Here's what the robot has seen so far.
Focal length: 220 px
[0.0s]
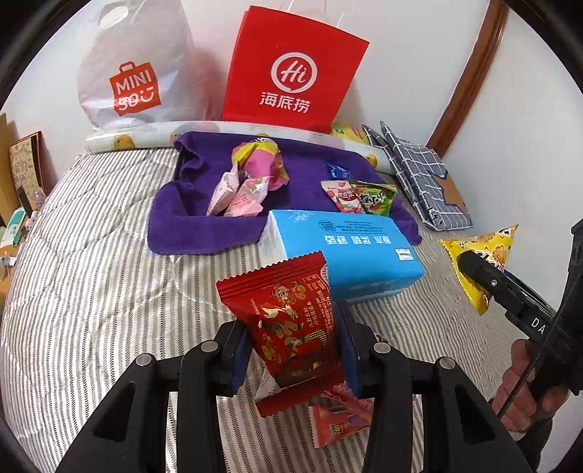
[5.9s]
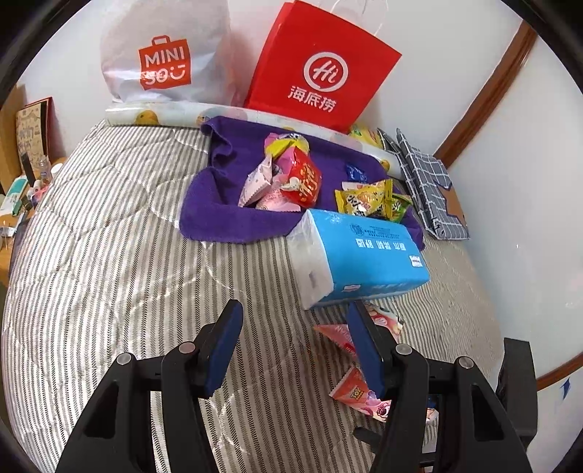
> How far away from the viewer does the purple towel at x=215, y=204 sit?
19.7 centimetres
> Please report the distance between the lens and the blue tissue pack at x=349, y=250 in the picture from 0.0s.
19.0 centimetres
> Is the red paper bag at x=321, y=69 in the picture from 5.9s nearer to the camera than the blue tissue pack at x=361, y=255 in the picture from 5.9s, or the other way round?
the blue tissue pack
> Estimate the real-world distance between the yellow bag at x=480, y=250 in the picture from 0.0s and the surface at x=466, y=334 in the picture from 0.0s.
19.7 centimetres
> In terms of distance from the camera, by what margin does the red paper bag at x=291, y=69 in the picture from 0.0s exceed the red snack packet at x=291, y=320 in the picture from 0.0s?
21.4 centimetres
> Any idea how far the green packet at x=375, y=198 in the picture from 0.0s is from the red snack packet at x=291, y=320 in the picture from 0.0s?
25.0 centimetres
